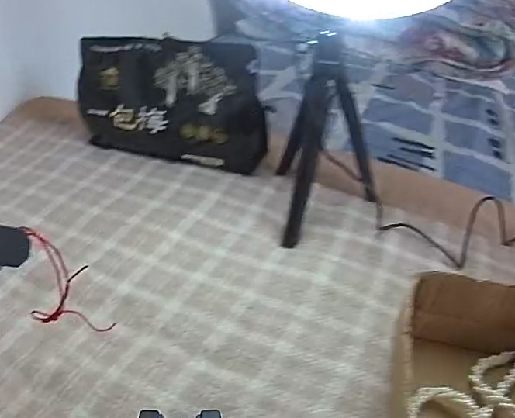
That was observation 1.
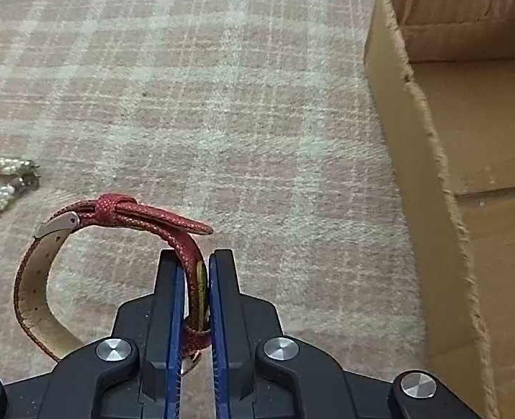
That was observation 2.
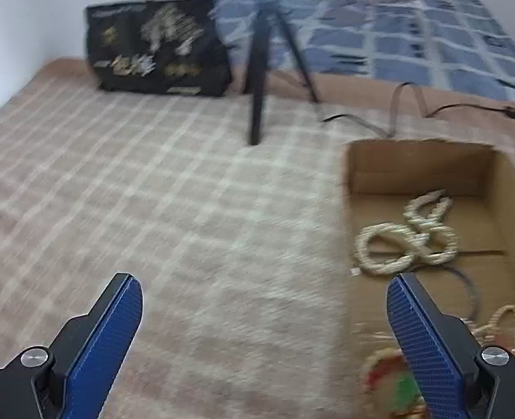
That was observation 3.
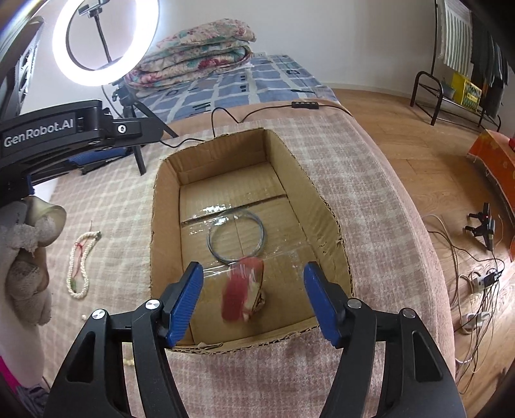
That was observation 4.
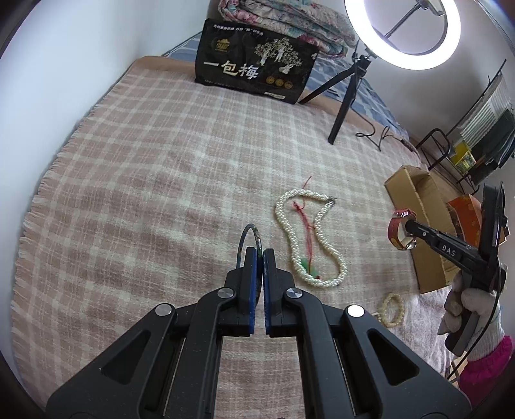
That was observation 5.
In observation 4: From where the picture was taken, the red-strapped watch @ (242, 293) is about 0.141 m away.
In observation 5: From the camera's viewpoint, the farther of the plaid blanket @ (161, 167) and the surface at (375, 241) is the surface at (375, 241).
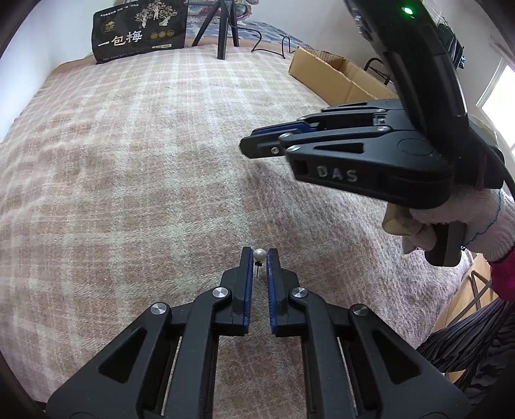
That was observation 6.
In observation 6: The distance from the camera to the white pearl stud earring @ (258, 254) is 0.122 m.
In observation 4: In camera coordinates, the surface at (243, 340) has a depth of 0.168 m.
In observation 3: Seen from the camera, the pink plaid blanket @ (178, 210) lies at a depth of 0.383 m.
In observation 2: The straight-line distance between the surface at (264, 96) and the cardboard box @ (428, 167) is 0.105 m.
